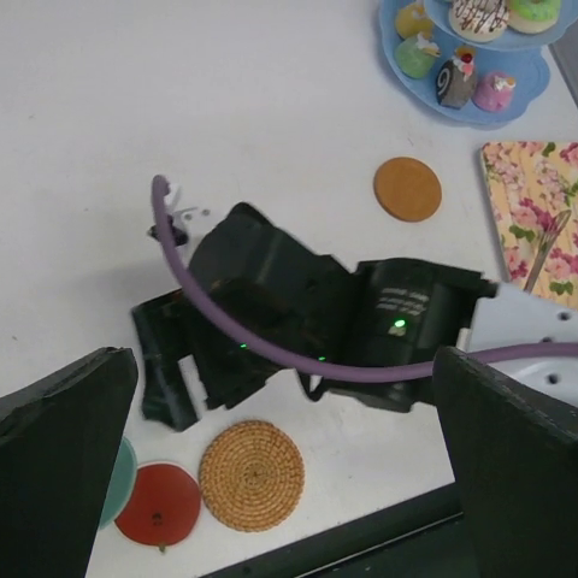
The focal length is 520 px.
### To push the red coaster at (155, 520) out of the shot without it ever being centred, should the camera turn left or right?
Right.

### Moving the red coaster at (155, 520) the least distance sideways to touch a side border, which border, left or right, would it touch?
Left.

